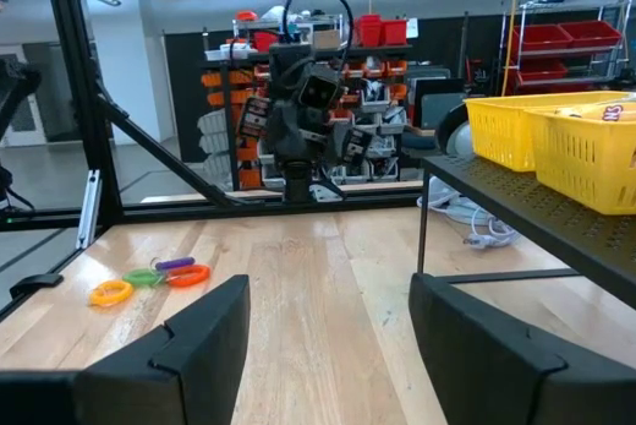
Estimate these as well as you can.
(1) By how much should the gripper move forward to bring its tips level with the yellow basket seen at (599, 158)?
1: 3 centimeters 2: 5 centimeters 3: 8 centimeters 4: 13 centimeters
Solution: 4
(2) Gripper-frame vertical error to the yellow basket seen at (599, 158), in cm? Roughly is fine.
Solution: Up 1 centimeter.
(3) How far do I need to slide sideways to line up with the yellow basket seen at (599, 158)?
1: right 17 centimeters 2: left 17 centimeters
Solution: 1
